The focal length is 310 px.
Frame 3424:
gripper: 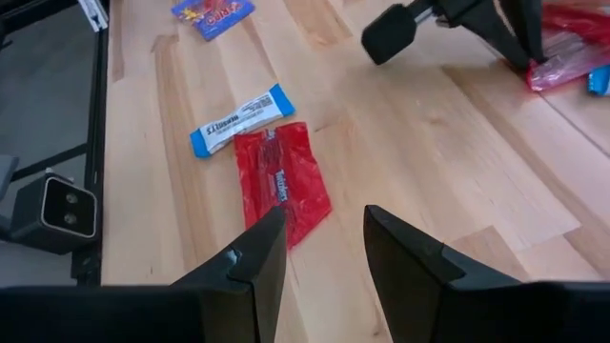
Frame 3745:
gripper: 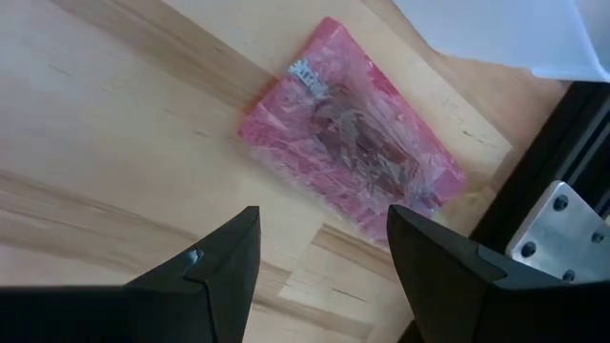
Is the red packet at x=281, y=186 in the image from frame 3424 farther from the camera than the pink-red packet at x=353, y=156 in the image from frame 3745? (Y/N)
Y
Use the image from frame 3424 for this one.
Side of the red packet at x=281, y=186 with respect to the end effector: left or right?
left
